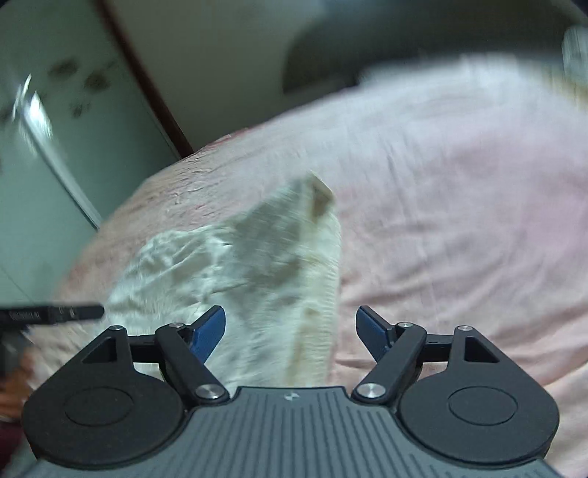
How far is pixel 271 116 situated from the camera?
1.462 m

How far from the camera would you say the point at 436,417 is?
0.147 feet

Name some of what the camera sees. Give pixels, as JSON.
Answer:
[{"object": "pale green wardrobe", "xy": [48, 147]}, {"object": "pants", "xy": [250, 279]}]

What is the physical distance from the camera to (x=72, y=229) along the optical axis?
874 mm

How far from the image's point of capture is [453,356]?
0.220ft

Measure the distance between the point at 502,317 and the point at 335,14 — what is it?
1.507 metres

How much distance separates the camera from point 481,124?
0.299 meters

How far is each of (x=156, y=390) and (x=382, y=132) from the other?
0.443 m

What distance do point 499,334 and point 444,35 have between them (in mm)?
1552

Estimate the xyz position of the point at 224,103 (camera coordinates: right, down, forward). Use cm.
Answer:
(-40.1, -85.5, 144.1)

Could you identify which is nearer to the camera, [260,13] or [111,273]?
[111,273]

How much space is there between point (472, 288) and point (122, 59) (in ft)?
6.500

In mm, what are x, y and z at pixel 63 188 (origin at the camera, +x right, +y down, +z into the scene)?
(-968, -254, 846)

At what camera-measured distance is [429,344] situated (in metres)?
0.082

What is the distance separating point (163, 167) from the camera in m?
1.487

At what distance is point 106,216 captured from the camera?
3.472 ft

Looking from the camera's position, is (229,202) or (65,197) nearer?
(229,202)

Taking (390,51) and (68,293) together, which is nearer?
(68,293)
